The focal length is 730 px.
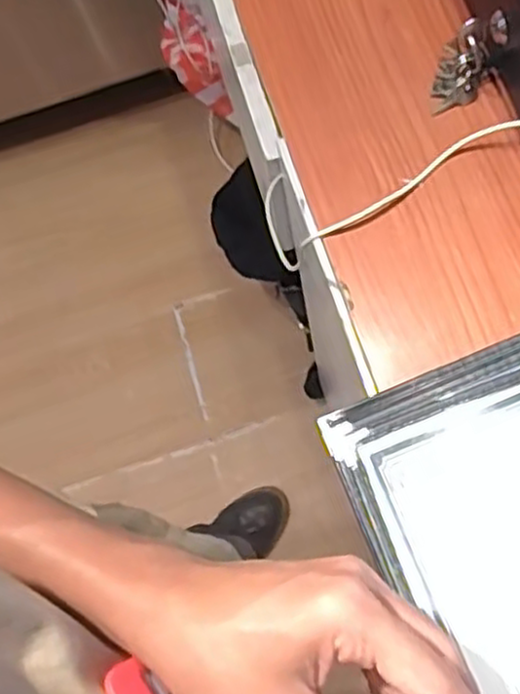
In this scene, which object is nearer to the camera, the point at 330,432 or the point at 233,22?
the point at 330,432

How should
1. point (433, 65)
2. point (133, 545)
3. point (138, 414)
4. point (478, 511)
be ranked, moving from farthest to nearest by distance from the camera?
1. point (138, 414)
2. point (433, 65)
3. point (478, 511)
4. point (133, 545)

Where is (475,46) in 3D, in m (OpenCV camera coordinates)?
(0.136, -0.190, 0.441)

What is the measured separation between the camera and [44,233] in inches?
59.57

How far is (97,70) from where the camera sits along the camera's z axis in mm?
1410

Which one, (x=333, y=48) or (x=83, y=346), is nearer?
(x=333, y=48)

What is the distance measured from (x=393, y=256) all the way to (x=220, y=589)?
235 millimetres

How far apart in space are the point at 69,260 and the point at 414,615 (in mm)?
1320

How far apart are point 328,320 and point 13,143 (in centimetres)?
91.5

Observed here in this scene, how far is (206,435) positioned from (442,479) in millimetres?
1034

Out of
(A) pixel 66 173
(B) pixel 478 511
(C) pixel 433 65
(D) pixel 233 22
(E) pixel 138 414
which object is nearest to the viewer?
(B) pixel 478 511

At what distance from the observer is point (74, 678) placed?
0.931ft

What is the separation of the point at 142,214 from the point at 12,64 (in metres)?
0.37

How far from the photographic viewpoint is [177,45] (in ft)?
3.73

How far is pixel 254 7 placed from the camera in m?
0.54

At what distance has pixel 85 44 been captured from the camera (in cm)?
135.5

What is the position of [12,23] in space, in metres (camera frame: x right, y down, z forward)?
(-0.438, -0.573, 1.284)

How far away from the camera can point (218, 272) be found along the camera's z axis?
4.742ft

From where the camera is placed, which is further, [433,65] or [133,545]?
[433,65]

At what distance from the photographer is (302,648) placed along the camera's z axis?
0.887 ft

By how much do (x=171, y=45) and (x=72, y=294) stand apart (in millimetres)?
561

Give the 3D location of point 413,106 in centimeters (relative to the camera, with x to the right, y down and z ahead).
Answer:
(10.3, -16.1, 47.3)

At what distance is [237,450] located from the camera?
1395mm
